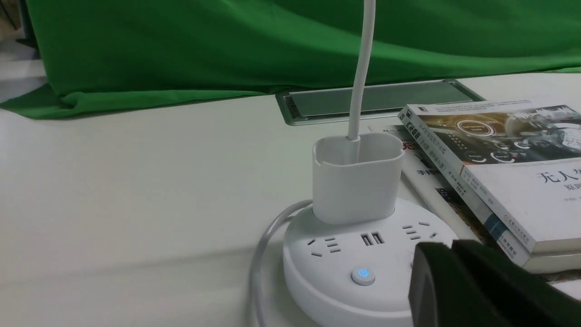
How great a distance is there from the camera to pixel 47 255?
363 millimetres

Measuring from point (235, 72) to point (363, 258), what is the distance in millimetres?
431

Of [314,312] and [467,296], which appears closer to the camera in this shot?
[467,296]

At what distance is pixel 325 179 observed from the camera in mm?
307

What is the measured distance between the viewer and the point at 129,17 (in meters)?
0.57

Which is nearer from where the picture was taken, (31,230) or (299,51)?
(31,230)

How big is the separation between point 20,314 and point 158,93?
15.49 inches

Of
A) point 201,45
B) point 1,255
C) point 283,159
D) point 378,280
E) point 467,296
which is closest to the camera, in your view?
point 467,296

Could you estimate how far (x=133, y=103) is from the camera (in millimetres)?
619

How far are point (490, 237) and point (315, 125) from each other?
0.901 ft

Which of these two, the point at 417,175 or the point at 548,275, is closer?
the point at 548,275

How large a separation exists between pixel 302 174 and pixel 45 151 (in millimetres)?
328

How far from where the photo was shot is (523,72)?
27.55 inches

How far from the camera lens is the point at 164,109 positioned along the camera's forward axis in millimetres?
612

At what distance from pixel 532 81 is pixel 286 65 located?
39.8cm

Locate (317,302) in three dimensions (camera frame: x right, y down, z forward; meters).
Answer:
(0.017, 0.091, 0.278)

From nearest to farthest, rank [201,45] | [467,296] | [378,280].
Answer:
[467,296], [378,280], [201,45]

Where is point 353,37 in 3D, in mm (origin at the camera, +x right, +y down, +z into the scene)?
(97, -206, 645)

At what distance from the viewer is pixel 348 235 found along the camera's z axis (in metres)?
0.31

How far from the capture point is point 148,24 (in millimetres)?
580

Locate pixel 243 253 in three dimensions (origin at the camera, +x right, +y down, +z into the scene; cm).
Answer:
(-4.2, 7.3, 35.5)

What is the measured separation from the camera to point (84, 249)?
369 millimetres

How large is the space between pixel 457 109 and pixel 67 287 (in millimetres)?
440
